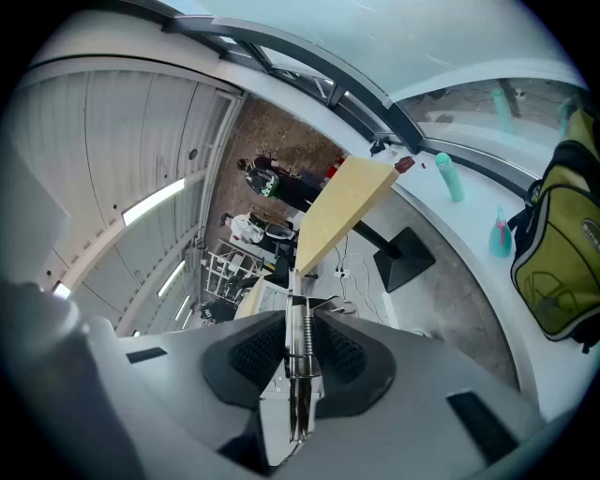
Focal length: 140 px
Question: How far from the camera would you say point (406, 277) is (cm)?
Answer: 86.1

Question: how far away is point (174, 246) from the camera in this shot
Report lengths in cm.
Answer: 316.8

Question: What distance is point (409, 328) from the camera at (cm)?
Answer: 68.1

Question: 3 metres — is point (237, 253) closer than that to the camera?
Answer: no

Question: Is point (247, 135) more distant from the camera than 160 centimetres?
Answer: yes

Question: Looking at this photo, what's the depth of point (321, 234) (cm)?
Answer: 65.6

